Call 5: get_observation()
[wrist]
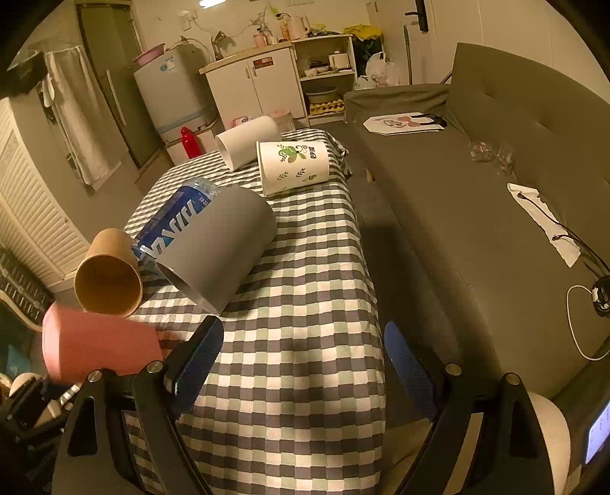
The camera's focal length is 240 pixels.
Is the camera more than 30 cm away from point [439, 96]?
Yes.
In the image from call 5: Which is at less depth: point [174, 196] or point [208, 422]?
point [208, 422]
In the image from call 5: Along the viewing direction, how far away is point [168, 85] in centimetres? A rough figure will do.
124
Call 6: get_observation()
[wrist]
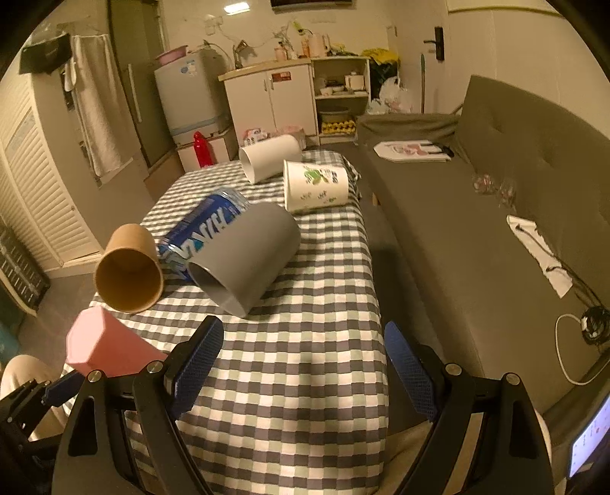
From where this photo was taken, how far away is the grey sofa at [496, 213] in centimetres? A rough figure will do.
58
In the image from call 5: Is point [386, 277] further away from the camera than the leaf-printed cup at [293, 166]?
Yes.
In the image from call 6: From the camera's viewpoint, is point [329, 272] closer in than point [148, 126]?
Yes.
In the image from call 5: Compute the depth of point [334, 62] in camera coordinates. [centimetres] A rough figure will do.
147
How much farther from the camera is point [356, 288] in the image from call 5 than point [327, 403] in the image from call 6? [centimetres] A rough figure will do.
4
